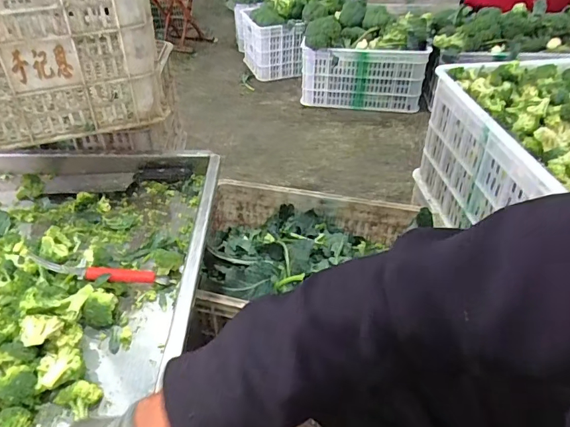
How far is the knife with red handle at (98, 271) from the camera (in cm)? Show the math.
Endpoints: (35, 262), (170, 281)
Physical span: about 19.2 cm
Span in the image = sqrt((170 - 35)^2 + (281 - 262)^2) = 136 px
Focal length: about 440 px
Depth = focal length * physical span / span in the image = 440 * 19.2 / 136 = 62.1 cm
